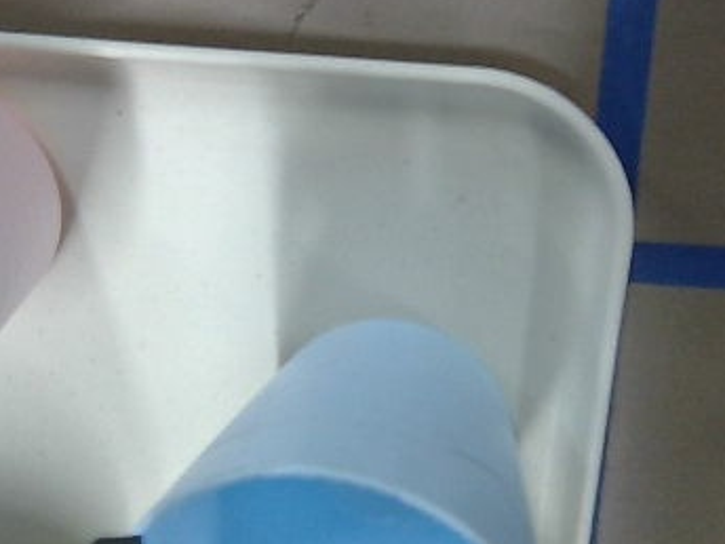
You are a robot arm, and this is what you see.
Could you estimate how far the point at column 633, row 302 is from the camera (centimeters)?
22.2 centimeters, roughly.
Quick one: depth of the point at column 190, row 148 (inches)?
Approximately 8.8 inches.
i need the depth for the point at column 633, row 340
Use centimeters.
Depth: 22.6 centimeters.
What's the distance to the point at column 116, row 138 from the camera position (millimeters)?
It's 225 millimeters away.
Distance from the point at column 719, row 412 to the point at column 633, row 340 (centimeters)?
About 2.7 centimeters.
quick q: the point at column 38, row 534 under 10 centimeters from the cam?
No.
